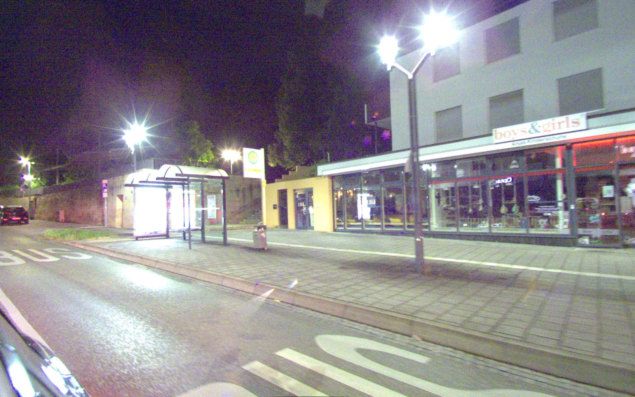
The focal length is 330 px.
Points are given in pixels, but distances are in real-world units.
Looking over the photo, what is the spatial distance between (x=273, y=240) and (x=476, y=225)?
7788mm

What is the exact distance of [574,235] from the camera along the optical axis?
372 inches

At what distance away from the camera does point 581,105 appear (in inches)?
474

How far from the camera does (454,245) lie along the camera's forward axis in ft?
34.1

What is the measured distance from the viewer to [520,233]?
10.5m

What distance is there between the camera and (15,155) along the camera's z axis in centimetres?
5542

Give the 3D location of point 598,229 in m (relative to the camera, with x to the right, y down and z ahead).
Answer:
(7.93, 0.85, 9.15)

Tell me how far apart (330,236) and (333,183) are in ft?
10.1

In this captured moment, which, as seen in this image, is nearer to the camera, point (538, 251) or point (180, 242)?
point (538, 251)

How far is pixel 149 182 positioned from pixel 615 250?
14938 millimetres

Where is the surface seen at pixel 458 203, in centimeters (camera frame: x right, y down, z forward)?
(528, 22, 1195)

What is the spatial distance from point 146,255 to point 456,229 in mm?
10320

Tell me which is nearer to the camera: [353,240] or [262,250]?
[262,250]

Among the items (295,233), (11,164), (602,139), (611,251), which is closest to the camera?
(611,251)

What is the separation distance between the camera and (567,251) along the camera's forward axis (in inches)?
344

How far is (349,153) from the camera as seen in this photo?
2471 centimetres

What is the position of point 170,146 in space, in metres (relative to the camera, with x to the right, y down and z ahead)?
(-13.43, -4.64, 31.17)

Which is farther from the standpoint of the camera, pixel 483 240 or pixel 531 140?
pixel 483 240

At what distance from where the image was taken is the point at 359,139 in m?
23.9

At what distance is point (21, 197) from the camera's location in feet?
125

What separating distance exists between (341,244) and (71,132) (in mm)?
57079

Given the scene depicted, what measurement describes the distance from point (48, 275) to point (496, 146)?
40.9 feet

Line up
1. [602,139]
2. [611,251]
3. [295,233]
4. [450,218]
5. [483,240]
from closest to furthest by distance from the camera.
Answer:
[611,251]
[602,139]
[483,240]
[450,218]
[295,233]
